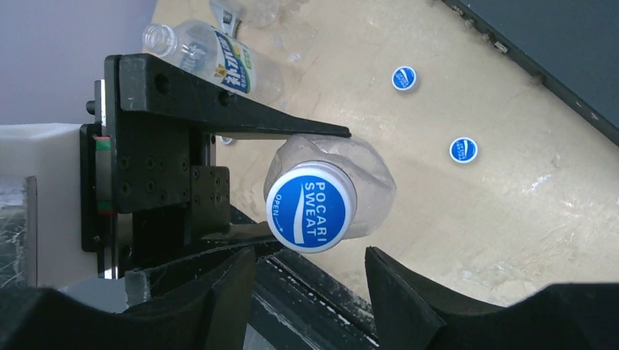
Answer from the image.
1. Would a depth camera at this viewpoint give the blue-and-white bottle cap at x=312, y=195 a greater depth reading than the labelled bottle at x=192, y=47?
no
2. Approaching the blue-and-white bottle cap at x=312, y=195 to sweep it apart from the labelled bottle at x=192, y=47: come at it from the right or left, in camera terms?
left
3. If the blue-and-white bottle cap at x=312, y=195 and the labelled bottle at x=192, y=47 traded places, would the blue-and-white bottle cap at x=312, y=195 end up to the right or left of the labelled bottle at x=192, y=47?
left
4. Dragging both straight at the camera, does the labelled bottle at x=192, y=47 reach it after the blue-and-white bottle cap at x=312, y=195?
yes
